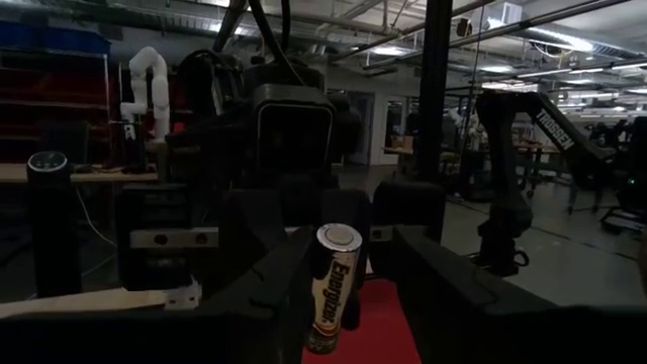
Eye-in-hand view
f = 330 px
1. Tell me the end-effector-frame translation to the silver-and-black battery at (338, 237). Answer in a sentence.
You'd move 0.2 in to the left, 0.3 in up and 0.3 in back.
